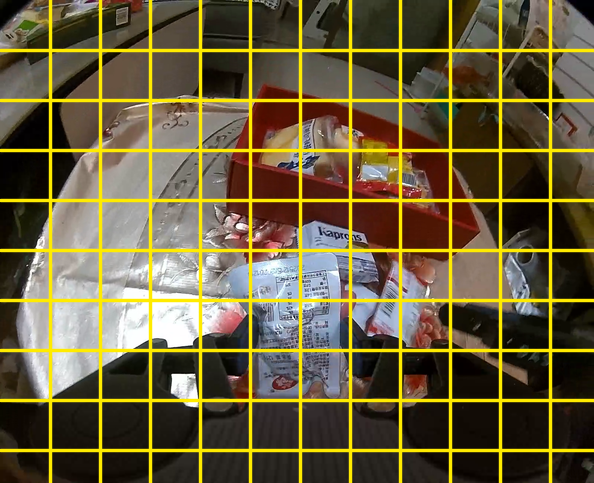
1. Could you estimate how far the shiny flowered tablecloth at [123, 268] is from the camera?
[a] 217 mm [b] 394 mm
a
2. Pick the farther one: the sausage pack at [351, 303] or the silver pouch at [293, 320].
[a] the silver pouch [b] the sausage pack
b
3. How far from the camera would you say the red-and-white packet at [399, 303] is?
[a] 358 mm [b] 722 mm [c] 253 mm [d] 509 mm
c
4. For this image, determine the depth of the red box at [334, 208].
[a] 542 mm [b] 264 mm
b
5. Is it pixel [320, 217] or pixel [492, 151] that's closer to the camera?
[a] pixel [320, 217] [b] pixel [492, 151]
a
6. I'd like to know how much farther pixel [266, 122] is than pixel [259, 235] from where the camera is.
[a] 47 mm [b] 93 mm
b
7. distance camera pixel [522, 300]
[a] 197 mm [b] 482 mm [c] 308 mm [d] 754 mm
b
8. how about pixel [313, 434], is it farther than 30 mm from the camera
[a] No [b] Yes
b
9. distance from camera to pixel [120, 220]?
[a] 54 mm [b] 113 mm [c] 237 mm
c
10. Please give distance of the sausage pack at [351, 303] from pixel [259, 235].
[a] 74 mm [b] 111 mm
b
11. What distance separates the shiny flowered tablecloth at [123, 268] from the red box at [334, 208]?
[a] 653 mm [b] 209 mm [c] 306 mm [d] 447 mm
b
